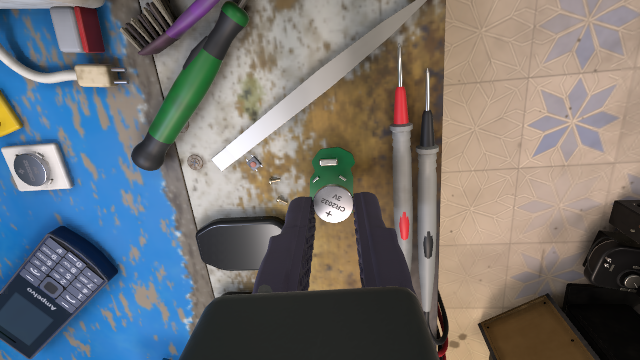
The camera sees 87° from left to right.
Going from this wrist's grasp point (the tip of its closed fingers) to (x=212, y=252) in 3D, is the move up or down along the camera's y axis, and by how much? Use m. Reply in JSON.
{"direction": "down", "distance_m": 0.028}

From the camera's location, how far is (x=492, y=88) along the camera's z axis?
0.86 meters

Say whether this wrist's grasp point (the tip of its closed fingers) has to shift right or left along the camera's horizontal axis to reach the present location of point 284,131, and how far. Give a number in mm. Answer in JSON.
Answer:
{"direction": "left", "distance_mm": 26}

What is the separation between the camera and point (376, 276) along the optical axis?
10.1cm

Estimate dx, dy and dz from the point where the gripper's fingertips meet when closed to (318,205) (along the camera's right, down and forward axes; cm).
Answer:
(-0.8, -0.2, -0.4)

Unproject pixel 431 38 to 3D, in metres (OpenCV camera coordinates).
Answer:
(0.051, -0.065, 0.154)

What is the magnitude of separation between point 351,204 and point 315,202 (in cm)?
1.7

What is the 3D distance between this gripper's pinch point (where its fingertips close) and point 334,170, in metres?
0.02

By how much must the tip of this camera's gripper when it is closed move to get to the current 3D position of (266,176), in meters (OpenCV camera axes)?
(-0.037, -0.017, 0.019)

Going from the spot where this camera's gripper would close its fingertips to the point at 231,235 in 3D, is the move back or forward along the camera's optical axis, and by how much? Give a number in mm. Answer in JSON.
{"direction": "forward", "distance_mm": 26}

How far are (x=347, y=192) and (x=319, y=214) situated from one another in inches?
0.71

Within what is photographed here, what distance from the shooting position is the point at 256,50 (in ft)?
0.54

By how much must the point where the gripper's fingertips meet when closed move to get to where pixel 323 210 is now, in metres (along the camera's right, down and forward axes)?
(-0.005, 0.000, -0.003)

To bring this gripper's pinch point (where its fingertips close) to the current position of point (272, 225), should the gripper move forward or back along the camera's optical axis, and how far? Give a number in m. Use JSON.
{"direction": "forward", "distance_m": 0.021}

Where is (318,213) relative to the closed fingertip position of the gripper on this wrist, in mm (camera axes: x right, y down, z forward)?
(-8, 2, -2)

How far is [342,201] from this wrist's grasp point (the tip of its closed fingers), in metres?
0.008

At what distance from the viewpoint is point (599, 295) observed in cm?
101.9

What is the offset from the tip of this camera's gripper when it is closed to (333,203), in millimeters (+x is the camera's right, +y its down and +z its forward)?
(0, -3, -5)

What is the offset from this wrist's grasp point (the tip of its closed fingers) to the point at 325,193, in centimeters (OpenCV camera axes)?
(-0.4, -0.8, -0.6)

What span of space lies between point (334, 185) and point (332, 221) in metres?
0.02
